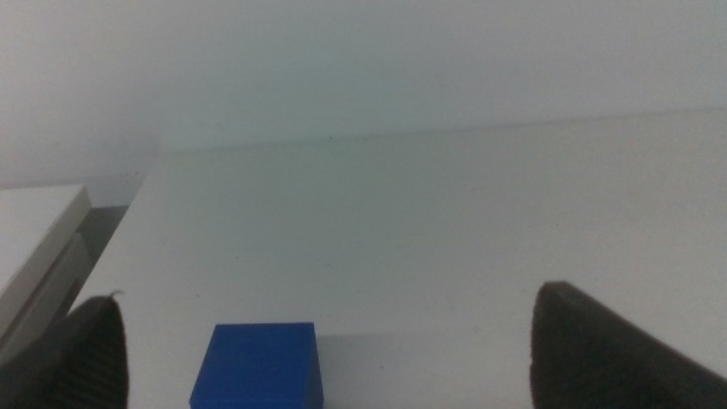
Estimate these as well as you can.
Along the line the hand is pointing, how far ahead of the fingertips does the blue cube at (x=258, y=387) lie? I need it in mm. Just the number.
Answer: 142
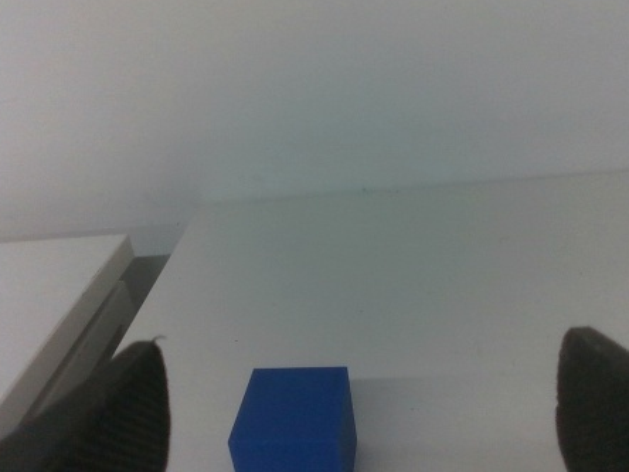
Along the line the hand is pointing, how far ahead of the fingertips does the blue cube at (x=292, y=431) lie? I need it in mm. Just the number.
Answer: 140
